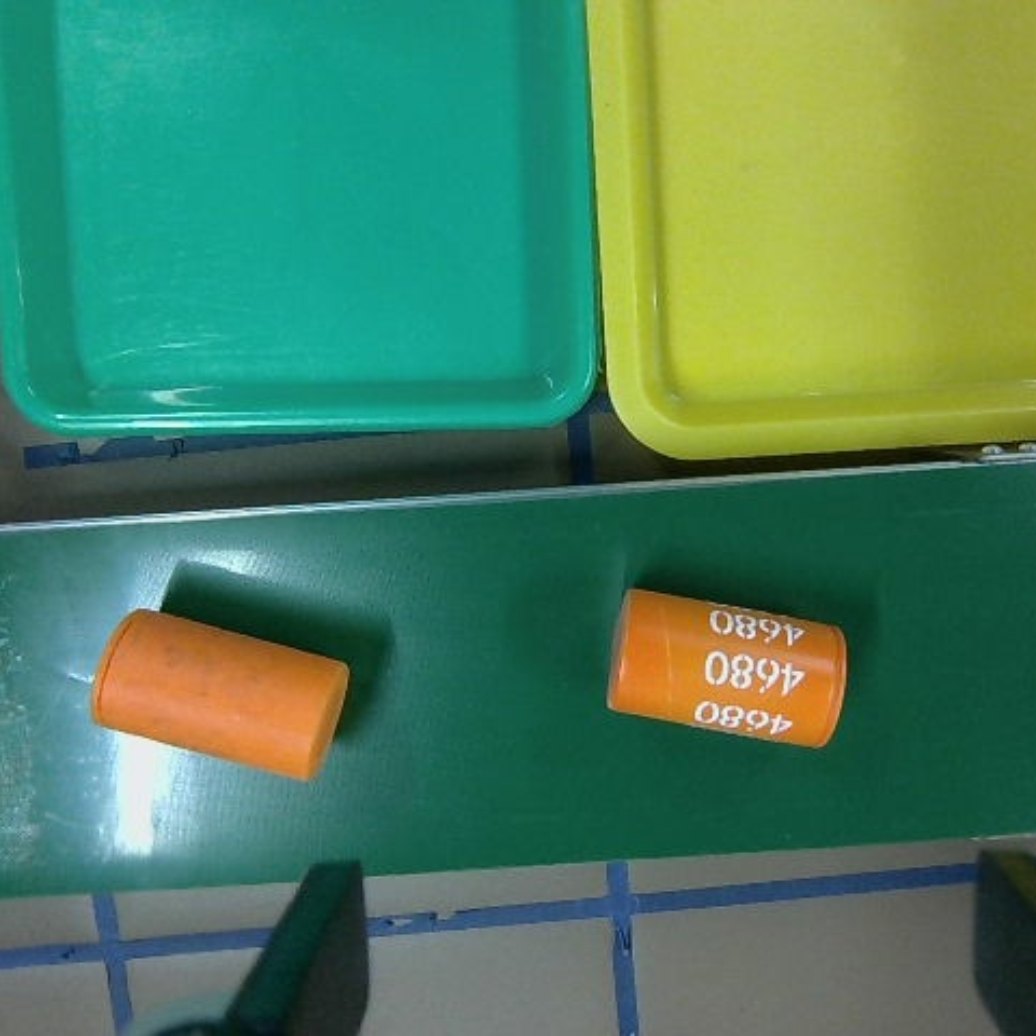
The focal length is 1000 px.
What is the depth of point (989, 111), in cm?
43.3
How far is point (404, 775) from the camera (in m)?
0.401
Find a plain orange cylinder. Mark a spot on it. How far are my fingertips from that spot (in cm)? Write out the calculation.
Where the fingertips would meet: pixel (663, 879), depth: about 16.0 cm
Plain orange cylinder: pixel (180, 680), depth: about 37.3 cm
Ahead = object depth - fingertip depth = 37.3 - 16.0 = 21.3 cm
Right of the fingertips: about -16.4 cm
Down from the fingertips: about 0.3 cm
Straight-line distance = sqrt(ahead^2 + right^2 + down^2) = sqrt(21.3^2 + (-16.4)^2 + 0.3^2) = 26.9 cm
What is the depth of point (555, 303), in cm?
43.4
